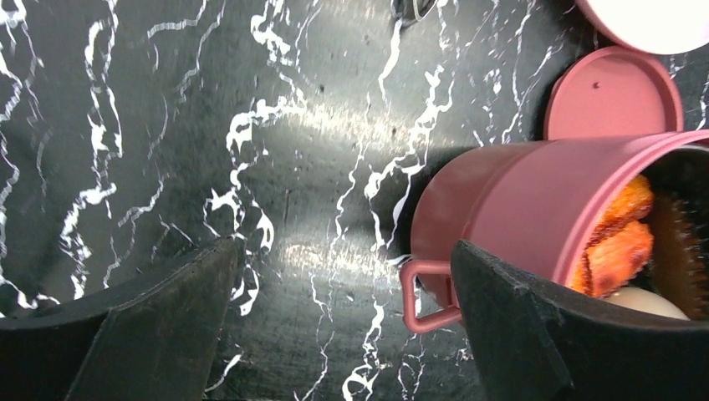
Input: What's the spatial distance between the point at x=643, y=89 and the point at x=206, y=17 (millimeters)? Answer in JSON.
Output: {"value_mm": 374}
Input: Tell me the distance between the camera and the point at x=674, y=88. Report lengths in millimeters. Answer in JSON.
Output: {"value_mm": 320}
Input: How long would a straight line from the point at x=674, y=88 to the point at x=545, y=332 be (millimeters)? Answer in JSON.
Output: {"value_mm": 370}
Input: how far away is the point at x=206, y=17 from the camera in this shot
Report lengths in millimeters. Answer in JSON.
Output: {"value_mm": 243}
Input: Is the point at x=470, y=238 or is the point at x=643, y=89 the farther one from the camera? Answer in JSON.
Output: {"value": "point at x=643, y=89"}
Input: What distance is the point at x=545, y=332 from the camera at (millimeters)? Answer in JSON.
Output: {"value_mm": 80}
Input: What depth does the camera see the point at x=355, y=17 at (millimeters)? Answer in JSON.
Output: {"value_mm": 264}
